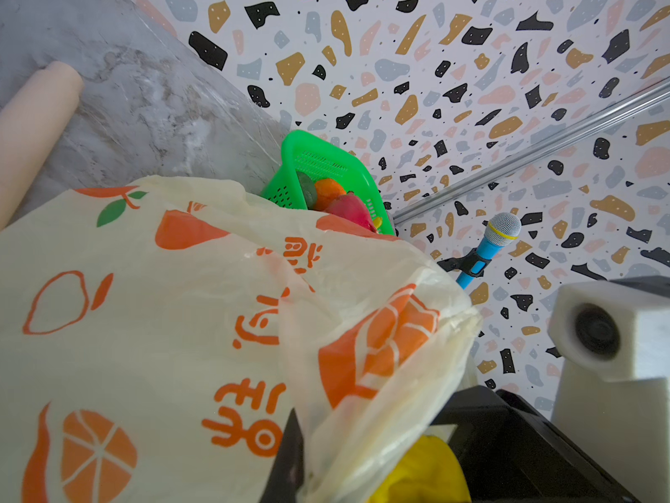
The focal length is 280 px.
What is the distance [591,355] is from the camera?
0.124 metres

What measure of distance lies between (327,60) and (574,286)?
0.482 metres

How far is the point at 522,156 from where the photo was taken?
768 mm

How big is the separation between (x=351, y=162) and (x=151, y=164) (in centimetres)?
30.2

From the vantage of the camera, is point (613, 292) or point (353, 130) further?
point (353, 130)

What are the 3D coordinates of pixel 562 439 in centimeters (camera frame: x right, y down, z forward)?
(10.6, 8.3, 13.8)

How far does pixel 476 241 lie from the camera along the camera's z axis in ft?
2.658

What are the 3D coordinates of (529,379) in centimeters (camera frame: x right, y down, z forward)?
(44.7, 27.9, 68.0)

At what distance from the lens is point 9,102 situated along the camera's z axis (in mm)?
193

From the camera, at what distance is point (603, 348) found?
121 millimetres

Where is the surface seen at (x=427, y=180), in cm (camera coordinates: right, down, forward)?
(25.3, -18.0, 81.7)

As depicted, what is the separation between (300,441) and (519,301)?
802 millimetres

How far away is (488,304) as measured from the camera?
2.498 feet

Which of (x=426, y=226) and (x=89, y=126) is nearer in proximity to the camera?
(x=89, y=126)

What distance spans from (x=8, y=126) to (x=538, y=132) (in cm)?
90.8

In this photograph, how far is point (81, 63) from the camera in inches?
10.58

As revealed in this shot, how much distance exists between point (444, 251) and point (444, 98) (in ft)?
1.297

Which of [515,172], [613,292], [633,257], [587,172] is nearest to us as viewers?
[613,292]

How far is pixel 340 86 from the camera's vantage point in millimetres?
526

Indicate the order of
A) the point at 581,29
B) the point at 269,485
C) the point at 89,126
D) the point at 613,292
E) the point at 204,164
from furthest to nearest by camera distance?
the point at 581,29 → the point at 204,164 → the point at 89,126 → the point at 613,292 → the point at 269,485

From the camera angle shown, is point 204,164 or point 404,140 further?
point 404,140

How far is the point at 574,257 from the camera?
2.278ft

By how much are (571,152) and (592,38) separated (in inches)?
10.47
